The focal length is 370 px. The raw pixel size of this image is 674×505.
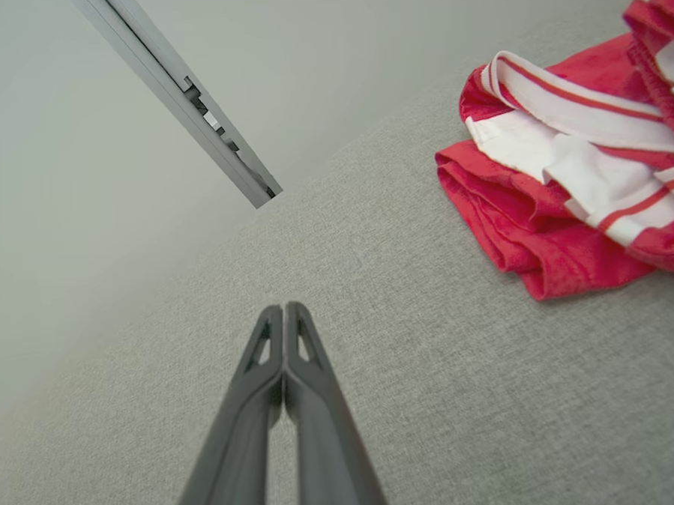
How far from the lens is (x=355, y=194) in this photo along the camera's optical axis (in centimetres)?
30.0

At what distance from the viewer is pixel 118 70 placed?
504 mm

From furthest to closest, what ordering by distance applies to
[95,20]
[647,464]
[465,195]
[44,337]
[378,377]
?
[44,337] → [95,20] → [465,195] → [378,377] → [647,464]

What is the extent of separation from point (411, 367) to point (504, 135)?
14.1cm

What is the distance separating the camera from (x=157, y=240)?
66.9 centimetres

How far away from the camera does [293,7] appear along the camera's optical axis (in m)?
0.502

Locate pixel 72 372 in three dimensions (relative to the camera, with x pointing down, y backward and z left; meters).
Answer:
(0.138, -0.381, 0.300)

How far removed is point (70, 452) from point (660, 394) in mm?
365

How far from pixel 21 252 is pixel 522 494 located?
0.809 meters

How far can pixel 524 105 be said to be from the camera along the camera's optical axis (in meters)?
0.225

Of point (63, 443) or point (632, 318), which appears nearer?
point (632, 318)

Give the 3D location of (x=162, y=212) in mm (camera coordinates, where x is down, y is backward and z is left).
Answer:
(-74, -641, 319)

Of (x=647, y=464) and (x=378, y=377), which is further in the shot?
(x=378, y=377)

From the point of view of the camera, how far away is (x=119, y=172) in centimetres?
58.2

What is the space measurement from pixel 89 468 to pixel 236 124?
487mm

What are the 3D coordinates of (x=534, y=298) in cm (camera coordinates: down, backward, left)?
(1.9, -16.9, -8.2)

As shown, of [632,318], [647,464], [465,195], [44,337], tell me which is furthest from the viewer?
[44,337]

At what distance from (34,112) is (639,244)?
70.3 centimetres

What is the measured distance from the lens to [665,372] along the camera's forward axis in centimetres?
13.0

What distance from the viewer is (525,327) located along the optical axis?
0.162 metres

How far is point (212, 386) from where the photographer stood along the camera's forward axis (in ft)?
0.756

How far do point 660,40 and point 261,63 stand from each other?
0.478 m

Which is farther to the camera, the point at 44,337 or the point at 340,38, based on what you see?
the point at 44,337
